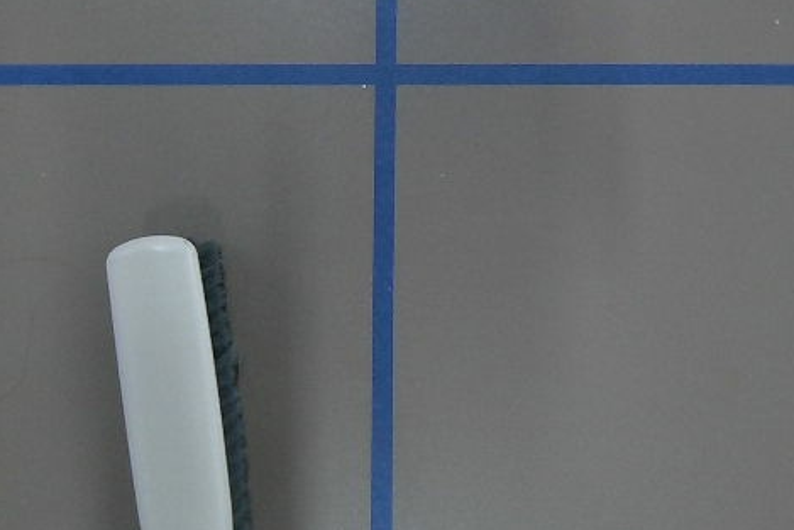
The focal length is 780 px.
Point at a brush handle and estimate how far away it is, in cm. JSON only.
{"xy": [153, 271], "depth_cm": 32.3}
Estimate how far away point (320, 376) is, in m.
0.371
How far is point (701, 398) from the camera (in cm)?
36.8
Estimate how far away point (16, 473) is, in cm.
37.2
